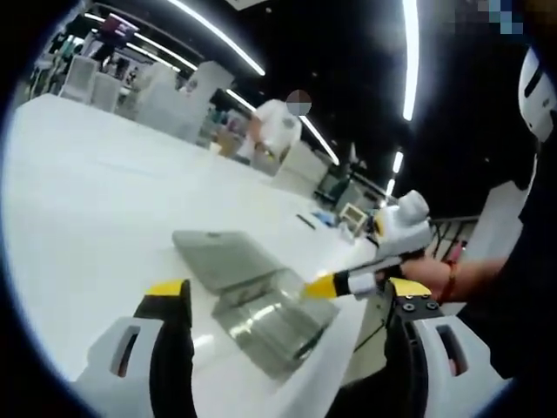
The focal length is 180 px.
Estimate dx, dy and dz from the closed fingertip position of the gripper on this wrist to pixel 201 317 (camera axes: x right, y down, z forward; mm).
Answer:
(-97, 84, 46)

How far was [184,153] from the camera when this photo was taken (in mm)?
718

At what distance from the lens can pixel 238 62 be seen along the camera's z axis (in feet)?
12.265

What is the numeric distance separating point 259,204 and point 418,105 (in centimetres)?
313.9

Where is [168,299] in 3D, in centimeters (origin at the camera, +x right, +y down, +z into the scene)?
(-6.1, 5.0, 7.2)

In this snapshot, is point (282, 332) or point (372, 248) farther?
point (372, 248)

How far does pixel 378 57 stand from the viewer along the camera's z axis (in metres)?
1.823

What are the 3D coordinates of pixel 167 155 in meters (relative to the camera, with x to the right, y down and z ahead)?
(-0.442, -0.175, 0.572)

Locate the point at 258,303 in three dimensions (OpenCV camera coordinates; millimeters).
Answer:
(-42, 153, 248)

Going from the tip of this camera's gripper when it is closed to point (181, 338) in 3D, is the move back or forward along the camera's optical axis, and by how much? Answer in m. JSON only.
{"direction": "back", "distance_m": 0.071}

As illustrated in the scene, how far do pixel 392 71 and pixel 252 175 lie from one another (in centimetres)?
265.6

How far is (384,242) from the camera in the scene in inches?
8.41

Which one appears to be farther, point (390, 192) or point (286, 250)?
point (390, 192)

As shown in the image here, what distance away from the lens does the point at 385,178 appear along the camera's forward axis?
5.048 meters

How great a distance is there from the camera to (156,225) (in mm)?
253

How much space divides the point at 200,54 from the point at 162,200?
5147mm

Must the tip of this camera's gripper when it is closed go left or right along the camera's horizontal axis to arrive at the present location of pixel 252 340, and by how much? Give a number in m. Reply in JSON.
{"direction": "left", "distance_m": 0.038}

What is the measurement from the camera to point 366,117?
348.3 cm

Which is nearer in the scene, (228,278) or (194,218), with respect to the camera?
(228,278)

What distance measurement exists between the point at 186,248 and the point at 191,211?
0.157 m

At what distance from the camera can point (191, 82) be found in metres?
3.528

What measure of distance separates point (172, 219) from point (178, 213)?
29mm

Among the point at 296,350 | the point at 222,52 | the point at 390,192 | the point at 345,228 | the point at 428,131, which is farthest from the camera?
the point at 390,192

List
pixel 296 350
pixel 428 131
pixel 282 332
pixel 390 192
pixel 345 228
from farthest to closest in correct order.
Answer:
pixel 390 192
pixel 428 131
pixel 345 228
pixel 282 332
pixel 296 350

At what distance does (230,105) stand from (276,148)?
9.462ft

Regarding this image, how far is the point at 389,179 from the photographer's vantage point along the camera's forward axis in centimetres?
496.4

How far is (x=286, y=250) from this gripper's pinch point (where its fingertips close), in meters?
0.367
